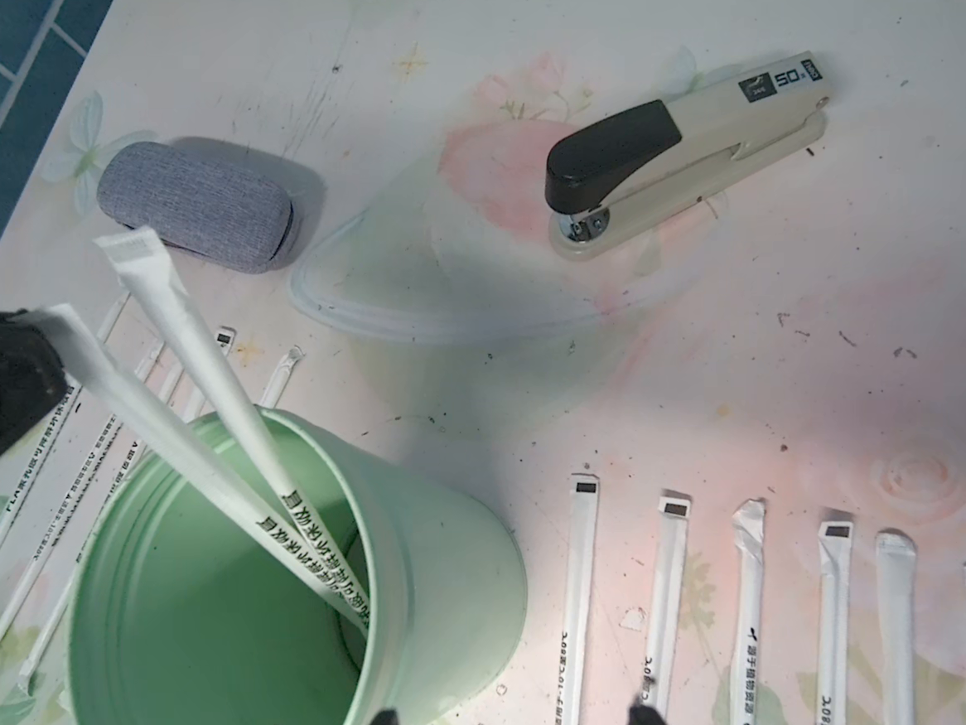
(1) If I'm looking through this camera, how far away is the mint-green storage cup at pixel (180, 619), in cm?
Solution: 20.0 cm
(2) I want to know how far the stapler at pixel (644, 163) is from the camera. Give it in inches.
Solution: 10.9 in
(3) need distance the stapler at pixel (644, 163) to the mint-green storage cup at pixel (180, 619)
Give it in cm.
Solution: 27.2 cm
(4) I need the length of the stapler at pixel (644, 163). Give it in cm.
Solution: 14.8 cm
